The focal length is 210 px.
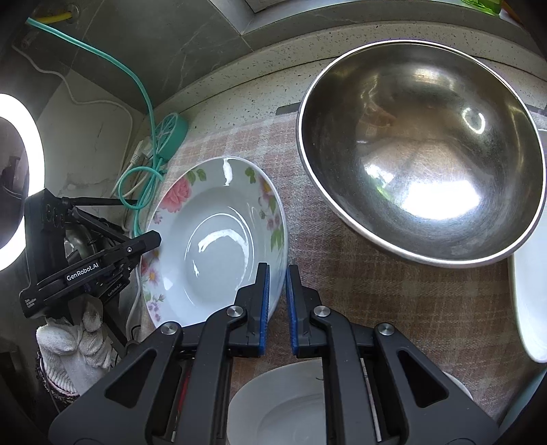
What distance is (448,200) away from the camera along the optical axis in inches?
3.36

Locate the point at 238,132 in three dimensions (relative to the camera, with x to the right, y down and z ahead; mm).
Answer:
(-44, -101, 237)

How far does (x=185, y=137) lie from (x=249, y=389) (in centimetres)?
40.4

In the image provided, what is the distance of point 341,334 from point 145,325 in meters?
0.28

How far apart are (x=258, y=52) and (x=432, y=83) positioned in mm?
274

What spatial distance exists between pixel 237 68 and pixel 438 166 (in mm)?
337

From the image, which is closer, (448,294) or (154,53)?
(448,294)

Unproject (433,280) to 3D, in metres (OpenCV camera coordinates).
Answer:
(0.105, 0.042, 0.105)

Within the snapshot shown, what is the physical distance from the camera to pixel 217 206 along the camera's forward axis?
0.20 meters

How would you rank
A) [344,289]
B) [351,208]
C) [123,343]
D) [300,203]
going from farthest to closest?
[123,343], [300,203], [344,289], [351,208]

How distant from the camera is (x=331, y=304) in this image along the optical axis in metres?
0.14

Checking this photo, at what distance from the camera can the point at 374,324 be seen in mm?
117

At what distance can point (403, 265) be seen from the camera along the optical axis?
0.391ft

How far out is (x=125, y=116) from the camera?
38.9cm

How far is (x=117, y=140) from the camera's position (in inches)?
15.04

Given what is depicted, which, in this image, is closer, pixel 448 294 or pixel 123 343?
pixel 448 294

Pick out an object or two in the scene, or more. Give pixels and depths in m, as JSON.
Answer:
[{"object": "cloth", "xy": [392, 301], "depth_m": 0.116}]

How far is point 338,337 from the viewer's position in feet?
0.21
